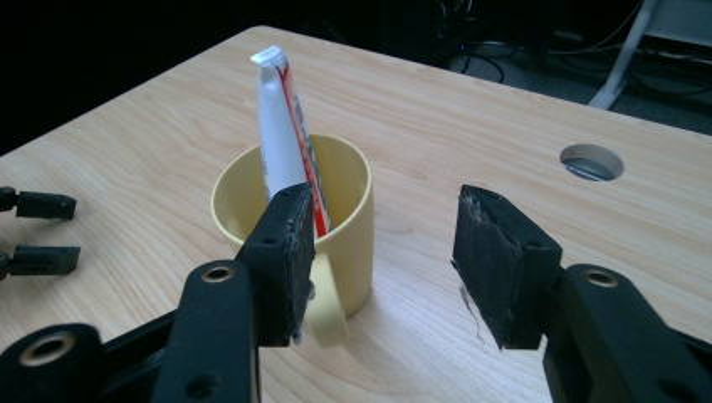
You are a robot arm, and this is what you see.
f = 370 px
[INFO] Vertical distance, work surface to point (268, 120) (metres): 0.14
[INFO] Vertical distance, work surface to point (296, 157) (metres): 0.12
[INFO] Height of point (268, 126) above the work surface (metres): 0.14
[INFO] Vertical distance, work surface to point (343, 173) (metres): 0.08
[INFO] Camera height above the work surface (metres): 0.23
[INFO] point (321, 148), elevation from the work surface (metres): 0.09
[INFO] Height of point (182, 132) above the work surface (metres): 0.00
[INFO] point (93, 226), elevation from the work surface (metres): 0.00
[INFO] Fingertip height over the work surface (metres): 0.14
